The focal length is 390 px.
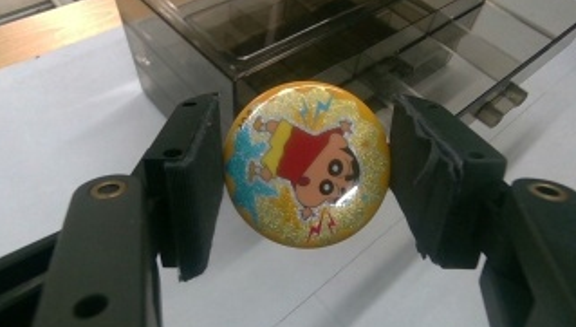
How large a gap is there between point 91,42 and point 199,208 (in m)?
0.33

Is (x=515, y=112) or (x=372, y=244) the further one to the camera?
(x=515, y=112)

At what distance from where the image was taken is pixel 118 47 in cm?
34.5

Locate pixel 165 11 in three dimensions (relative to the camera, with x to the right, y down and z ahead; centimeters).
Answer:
(-6.5, -8.0, 20.4)

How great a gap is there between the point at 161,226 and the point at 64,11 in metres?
0.42

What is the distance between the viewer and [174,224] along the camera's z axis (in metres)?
0.08

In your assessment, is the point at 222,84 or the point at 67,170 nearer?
the point at 222,84

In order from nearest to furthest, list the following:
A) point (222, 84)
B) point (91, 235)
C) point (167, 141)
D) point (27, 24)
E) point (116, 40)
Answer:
1. point (91, 235)
2. point (167, 141)
3. point (222, 84)
4. point (116, 40)
5. point (27, 24)

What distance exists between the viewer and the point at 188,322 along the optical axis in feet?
0.68

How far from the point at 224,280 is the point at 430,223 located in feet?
0.53

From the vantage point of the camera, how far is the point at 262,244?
0.24m

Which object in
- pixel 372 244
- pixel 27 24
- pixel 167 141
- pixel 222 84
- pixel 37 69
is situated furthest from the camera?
pixel 27 24

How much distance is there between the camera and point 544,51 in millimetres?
218

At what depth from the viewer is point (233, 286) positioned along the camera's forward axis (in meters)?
0.22

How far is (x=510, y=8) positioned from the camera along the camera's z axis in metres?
0.28

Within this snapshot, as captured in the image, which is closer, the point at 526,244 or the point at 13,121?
the point at 526,244

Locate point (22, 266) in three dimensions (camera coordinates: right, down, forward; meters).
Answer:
(-0.048, 0.019, 0.069)

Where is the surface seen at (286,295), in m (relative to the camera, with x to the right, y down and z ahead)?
(-0.001, 0.074, 0.220)

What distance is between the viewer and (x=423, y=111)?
99 mm

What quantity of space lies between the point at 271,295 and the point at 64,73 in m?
0.25

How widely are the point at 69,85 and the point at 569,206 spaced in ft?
1.11

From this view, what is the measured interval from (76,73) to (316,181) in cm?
30.1

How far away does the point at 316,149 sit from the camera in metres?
0.10
